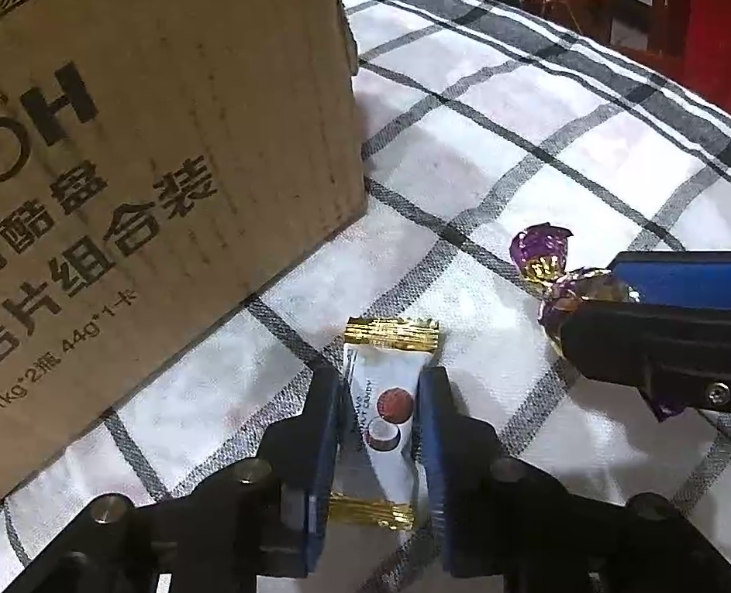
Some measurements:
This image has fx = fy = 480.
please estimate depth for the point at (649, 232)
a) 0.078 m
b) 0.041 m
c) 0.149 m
c) 0.149 m
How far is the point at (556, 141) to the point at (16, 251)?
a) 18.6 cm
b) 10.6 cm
a) 18.6 cm
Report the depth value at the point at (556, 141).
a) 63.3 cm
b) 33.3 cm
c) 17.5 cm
c) 17.5 cm
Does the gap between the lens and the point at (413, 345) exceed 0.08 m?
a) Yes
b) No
a) Yes
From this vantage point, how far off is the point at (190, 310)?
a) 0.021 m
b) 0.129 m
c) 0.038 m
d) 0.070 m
b) 0.129 m
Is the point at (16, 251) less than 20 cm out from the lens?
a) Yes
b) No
a) Yes
